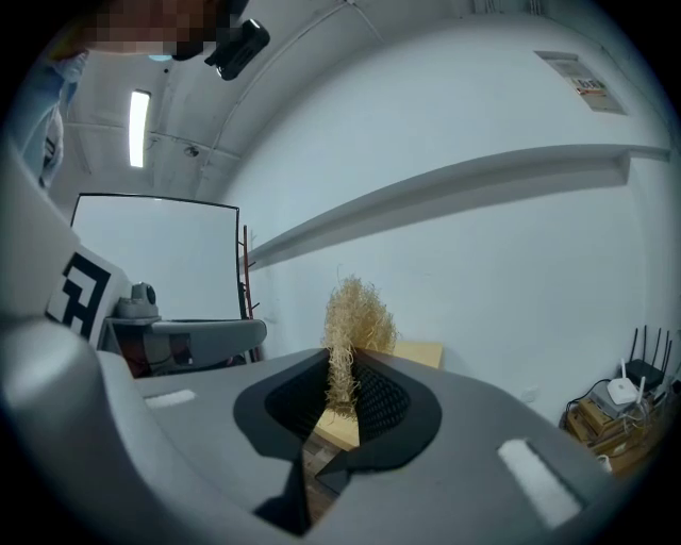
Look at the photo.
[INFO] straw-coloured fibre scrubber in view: true
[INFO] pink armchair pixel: not visible
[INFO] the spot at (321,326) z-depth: 1070 millimetres
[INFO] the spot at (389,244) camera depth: 786 millimetres
